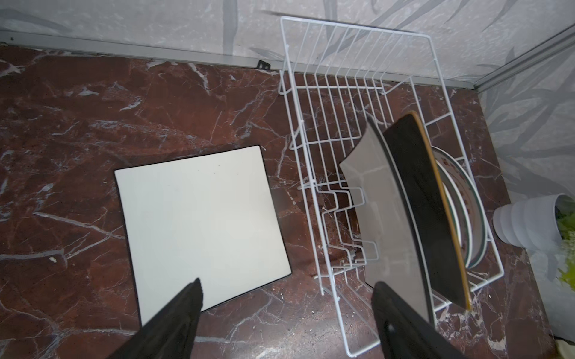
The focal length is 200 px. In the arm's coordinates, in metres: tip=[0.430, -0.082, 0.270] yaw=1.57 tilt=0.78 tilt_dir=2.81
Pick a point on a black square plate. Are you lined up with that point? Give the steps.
Black square plate: pixel (426, 199)
Where the gripper would land if lowered straight down: (237, 255)
Offset right in the picture ≈ 0.185 m
Offset up in the picture ≈ 0.060 m
Picture right, in the arm's axes = (cos(yaw), sin(yaw)) = (cos(1.57), sin(1.57)) = (0.001, 1.000)
Picture up, in the arm's axes = (-sin(yaw), cos(yaw)) = (-1.000, 0.001)
Move = offset right × picture right + offset up × picture up = 0.185 × (0.001, 1.000) + 0.060 × (-1.000, 0.001) = (-0.060, 0.185) m
New position = tip + move = (0.430, -0.082) + (-0.060, 0.185) = (0.370, 0.103) m
Distance to move = √((-0.060)² + 0.185²) = 0.194 m
Lined up (within 0.02 m)? 0.194 ≥ 0.02, so no
